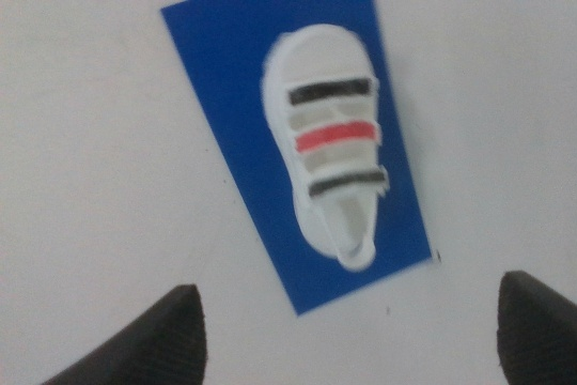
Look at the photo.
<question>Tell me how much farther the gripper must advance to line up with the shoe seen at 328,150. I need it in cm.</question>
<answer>approx. 11.4 cm</answer>
